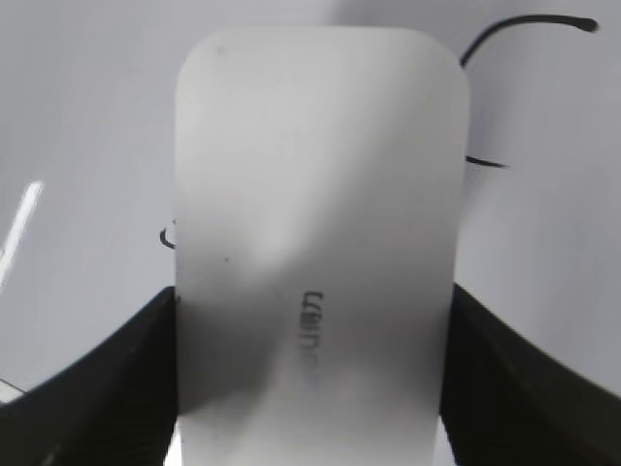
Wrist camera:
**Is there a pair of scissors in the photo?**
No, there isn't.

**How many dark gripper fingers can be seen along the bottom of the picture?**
There are two dark gripper fingers.

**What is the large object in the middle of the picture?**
It is a white block with rounded corners and small grey lettering, which looks like a whiteboard eraser.

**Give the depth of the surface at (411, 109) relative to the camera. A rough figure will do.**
4 in

